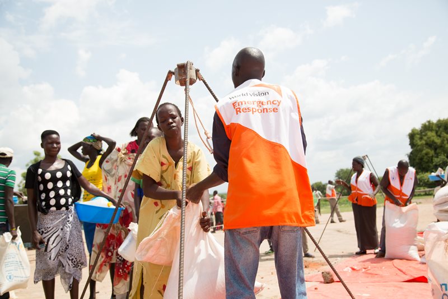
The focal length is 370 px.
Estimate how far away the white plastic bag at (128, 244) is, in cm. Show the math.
Endpoints: (131, 222), (127, 261)
Real span ≈ 34.0 cm
Span in pixels = √((131 - 127)² + (261 - 222)²) = 39 px
Depth = focal length · real span / span in pixels = 370 · 34.0 / 39 = 322.6 cm
